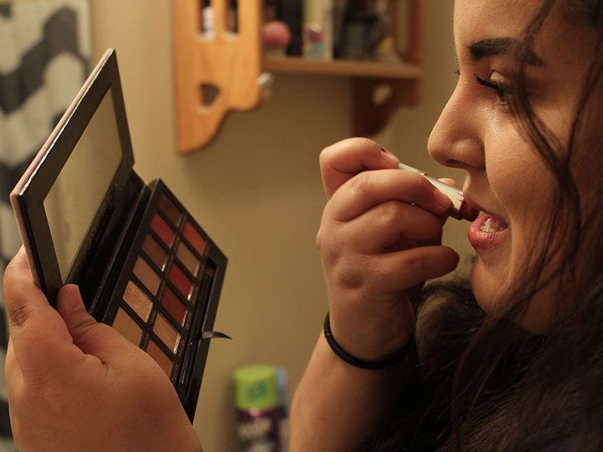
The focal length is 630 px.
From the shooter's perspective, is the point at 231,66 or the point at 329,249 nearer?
the point at 329,249

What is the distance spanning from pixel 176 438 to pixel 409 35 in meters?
1.13

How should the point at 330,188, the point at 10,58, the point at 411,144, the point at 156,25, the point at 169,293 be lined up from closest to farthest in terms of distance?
the point at 169,293, the point at 330,188, the point at 10,58, the point at 156,25, the point at 411,144

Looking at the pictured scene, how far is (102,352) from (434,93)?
108 cm

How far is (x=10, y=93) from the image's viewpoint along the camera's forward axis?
83cm

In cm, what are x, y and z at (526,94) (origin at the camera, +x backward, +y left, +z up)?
(-33, -12, 7)

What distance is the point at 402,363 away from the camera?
0.54 meters

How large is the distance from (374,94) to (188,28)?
522 millimetres

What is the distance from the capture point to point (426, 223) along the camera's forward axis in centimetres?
48

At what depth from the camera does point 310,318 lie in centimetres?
134

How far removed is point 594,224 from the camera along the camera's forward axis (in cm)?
31

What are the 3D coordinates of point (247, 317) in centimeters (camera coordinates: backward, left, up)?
(-120, 10, -18)

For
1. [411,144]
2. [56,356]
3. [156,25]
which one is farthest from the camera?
[411,144]

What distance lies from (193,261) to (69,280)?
139 mm

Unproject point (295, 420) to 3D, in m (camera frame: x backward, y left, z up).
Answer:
(-0.58, 0.01, -0.18)

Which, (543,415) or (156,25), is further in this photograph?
(156,25)

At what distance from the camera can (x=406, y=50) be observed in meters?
1.32

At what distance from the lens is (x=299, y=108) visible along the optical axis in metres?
1.28

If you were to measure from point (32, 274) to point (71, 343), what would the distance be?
0.04 metres

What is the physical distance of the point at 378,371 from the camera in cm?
52

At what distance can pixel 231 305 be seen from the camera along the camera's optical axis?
1.16 m

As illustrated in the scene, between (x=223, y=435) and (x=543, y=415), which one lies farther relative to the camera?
(x=223, y=435)

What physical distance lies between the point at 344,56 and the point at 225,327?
563 millimetres
